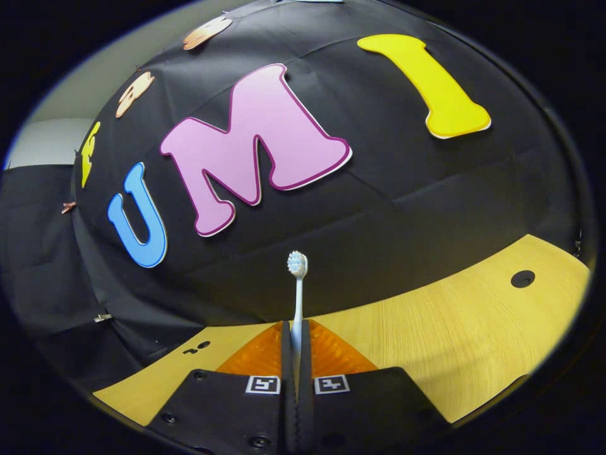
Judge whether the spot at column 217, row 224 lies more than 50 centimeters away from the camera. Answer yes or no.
no

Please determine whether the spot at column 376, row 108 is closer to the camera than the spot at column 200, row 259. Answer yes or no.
yes

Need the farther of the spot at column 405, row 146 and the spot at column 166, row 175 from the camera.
spot at column 166, row 175

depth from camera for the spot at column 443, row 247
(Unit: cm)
32.6

